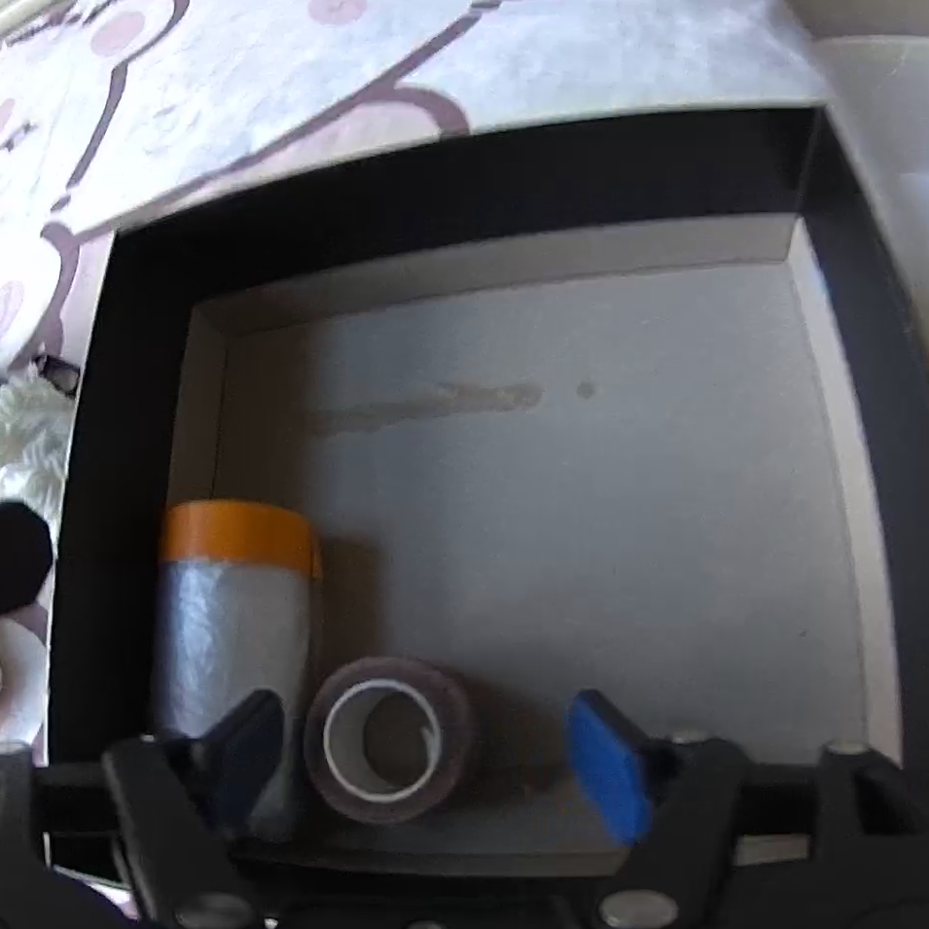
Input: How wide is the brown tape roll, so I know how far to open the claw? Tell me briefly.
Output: Best guess: 4 cm.
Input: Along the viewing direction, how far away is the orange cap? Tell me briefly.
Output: 18 cm.
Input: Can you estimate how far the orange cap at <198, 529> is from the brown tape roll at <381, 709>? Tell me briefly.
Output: 7 cm
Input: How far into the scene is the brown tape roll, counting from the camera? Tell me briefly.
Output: Estimated at 19 cm.
